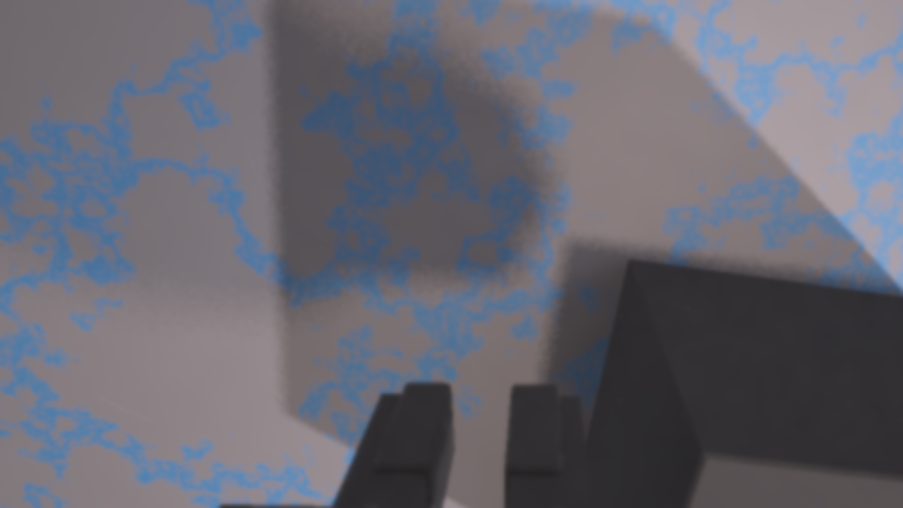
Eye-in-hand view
What's the left-right separation from the fingertips to the point at x=664, y=1? Measure in m. Just the number. Count right as positive. +0.045
distance from camera to the point at x=871, y=257? Measure in m. Just the number. 0.186
Can you tell me the distance from the gripper's fingers to the point at x=621, y=379? Measure in m. Just the number. 0.079
Estimate how much forward motion is left before the fingertips draw level with the point at x=664, y=1. Measure in m. Just the number. 0.088
gripper has to go right for the point at x=871, y=257? yes
how far is the point at x=664, y=1 off the gripper line vertically in the hand cam
Measure in m. Just the number. Count up as positive. +0.074
